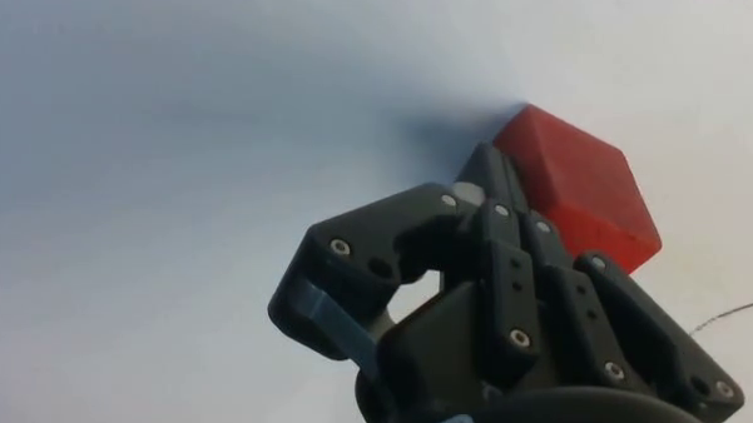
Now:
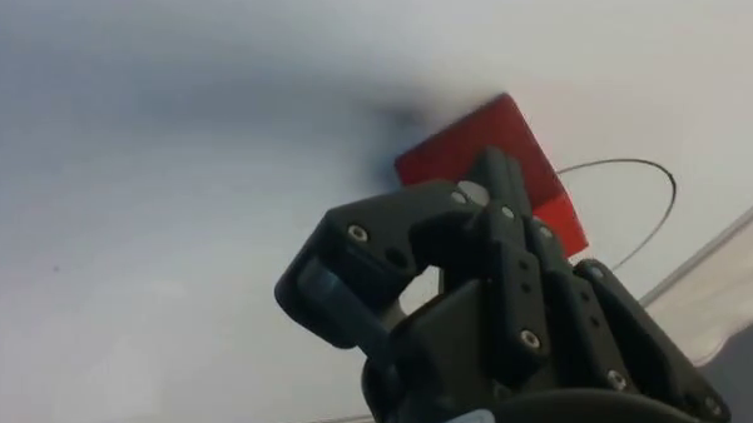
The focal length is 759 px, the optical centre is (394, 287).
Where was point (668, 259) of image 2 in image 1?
out of view
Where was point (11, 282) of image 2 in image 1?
hidden
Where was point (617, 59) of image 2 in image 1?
out of view
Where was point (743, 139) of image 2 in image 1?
out of view
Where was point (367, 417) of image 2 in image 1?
out of view
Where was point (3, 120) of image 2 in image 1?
[427, 158]
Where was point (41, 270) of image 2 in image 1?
hidden
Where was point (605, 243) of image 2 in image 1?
out of view
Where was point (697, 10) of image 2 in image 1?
out of view
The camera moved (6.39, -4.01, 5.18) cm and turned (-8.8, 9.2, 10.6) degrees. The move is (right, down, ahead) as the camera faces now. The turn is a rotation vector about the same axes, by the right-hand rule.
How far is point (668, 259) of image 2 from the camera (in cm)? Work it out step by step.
Same point in image 1: out of view, so can't triangulate
Depth by eye ≈ 47.3 cm
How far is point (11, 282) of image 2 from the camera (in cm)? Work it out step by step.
Same point in image 1: hidden, so can't triangulate
Depth by eye ≈ 27.6 cm
